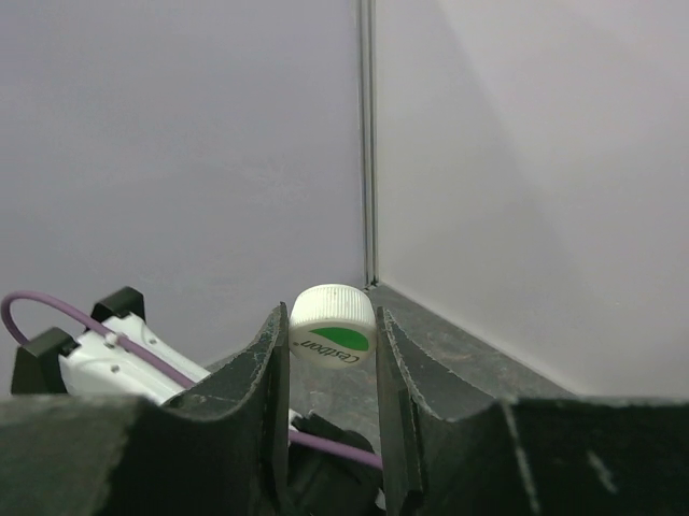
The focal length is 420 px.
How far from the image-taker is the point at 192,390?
8.0 cm

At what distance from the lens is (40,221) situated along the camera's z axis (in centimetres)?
69.4

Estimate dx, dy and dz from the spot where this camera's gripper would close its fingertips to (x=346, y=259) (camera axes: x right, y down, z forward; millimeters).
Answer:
(11, -19, 1006)

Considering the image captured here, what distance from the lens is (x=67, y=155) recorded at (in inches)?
26.98

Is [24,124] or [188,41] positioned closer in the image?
[24,124]

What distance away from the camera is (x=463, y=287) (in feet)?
3.154

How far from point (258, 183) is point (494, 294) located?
561mm

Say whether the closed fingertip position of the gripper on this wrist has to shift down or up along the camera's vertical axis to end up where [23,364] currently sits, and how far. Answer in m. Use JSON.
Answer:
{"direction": "down", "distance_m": 0.058}

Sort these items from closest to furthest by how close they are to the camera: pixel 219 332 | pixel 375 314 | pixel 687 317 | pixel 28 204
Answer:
pixel 375 314 → pixel 687 317 → pixel 28 204 → pixel 219 332

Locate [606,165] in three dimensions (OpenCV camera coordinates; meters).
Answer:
(0.407, -0.145, 0.642)

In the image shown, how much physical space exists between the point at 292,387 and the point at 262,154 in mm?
849

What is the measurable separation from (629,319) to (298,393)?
1.960ft

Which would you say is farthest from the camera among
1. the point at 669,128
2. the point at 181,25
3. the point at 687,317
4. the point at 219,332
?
the point at 219,332

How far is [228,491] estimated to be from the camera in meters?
0.058

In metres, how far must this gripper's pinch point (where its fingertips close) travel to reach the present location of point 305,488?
0.169

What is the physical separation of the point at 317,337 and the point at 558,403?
10.3cm

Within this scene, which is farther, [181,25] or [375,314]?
[181,25]

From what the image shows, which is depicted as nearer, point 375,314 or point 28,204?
point 375,314

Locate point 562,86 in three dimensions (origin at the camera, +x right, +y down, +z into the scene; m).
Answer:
(0.347, -0.272, 0.657)

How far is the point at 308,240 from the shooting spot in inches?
41.45

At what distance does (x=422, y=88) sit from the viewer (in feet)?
2.865

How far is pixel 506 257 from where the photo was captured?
0.843 meters

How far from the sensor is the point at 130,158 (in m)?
0.745

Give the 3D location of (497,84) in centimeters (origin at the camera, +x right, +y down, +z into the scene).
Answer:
(27.5, -31.0, 74.0)

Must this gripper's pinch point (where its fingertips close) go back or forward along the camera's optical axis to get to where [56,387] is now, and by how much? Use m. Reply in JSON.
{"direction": "forward", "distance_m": 0.165}

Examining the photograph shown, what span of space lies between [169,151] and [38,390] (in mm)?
563

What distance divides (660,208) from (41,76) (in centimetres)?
94.1
